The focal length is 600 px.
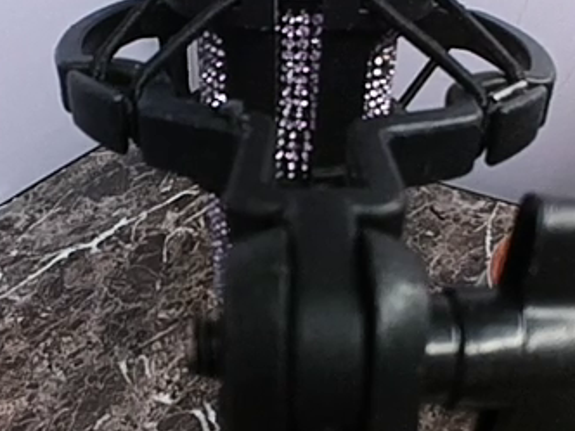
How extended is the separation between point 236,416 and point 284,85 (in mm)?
67

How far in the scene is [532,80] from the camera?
0.332ft

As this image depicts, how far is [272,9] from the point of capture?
0.301ft

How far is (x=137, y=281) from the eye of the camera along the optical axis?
504mm

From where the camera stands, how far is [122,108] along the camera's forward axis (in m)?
0.085

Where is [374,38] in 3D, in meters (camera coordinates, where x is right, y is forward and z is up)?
(0.015, 0.099, 0.031)

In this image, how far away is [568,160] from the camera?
0.636m

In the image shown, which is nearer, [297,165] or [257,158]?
[257,158]

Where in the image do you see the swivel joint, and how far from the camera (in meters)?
(310, 386), 0.047 meters

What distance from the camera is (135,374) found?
41.3 centimetres

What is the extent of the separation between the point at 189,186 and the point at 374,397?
0.607 metres

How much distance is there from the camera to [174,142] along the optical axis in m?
0.084

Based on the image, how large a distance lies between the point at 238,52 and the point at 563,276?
6.5 cm

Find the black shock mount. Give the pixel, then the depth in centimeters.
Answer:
(307, 92), 10.2 centimeters

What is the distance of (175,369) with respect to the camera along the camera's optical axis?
16.51 inches

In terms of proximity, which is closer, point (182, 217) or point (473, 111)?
point (473, 111)

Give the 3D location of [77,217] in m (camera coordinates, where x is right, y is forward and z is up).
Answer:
(-0.218, 0.590, -0.001)

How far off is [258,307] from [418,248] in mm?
514

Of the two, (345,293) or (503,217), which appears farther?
(503,217)
